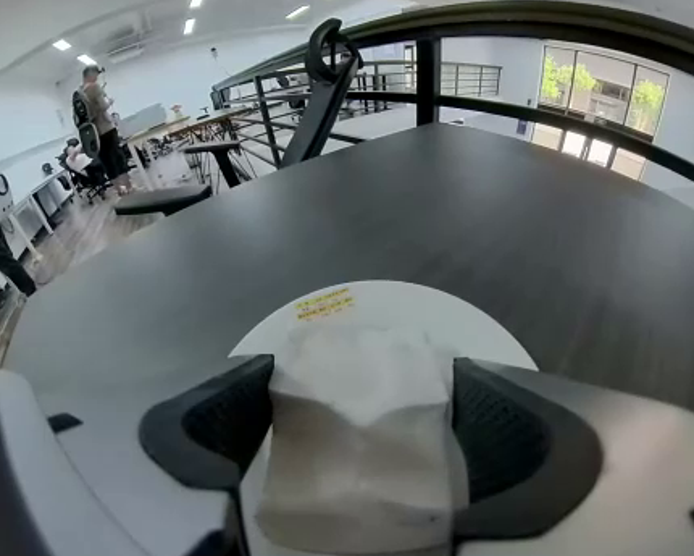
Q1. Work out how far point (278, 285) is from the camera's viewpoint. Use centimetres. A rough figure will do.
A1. 18 centimetres

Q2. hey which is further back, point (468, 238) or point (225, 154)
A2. point (225, 154)

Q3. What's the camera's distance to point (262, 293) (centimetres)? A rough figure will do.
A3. 18 centimetres

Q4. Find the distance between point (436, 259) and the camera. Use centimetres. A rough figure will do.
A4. 18 centimetres

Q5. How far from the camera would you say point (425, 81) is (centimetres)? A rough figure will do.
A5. 52 centimetres

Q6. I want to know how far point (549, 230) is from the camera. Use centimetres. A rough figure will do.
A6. 18 centimetres

